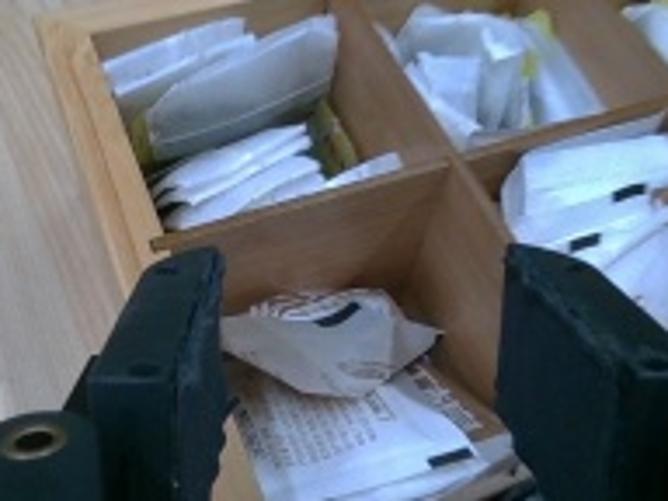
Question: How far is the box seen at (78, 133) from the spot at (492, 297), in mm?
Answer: around 102mm

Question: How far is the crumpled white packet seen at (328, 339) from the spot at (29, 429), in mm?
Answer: around 96mm

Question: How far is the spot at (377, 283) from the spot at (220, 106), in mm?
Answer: around 64mm

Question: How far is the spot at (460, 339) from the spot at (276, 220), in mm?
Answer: around 59mm

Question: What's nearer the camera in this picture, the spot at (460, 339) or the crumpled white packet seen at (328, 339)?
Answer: the crumpled white packet seen at (328, 339)

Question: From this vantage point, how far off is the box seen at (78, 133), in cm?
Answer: around 17.0cm

